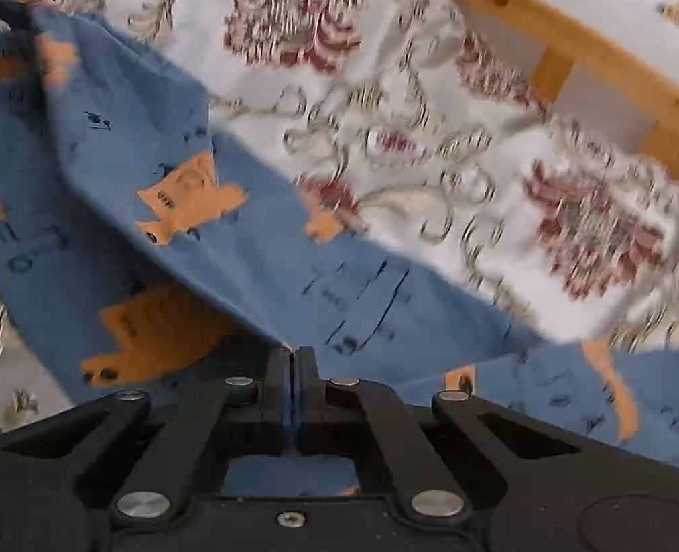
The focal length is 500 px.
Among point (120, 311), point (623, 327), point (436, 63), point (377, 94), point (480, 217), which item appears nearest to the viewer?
point (120, 311)

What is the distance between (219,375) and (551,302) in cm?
26.2

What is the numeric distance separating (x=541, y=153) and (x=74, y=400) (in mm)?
458

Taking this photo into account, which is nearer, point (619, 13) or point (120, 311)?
point (120, 311)

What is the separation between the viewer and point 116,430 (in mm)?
70

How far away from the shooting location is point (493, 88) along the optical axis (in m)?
0.549

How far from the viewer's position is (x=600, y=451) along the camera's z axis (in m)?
0.067

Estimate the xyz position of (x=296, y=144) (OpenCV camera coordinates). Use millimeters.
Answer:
(-33, -103, 383)

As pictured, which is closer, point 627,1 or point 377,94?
point 377,94

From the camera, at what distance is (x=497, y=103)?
0.534 meters

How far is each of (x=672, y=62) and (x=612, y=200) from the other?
34.4 cm

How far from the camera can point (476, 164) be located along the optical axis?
419 mm

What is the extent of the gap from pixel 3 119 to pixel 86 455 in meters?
0.258

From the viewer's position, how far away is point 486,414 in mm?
83

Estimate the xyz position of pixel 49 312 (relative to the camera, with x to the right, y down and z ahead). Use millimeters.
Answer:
(-121, 17, 184)

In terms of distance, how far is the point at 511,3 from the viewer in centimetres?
58.8

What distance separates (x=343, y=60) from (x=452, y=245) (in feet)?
0.718

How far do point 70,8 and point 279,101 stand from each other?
0.631 feet

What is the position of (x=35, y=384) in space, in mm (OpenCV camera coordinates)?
(-113, 43, 161)

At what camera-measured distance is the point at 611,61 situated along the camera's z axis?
0.564 metres

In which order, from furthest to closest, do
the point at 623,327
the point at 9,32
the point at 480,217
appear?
the point at 480,217 > the point at 623,327 > the point at 9,32

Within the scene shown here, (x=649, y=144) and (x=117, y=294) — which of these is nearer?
(x=117, y=294)

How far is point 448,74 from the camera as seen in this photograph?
0.545 metres
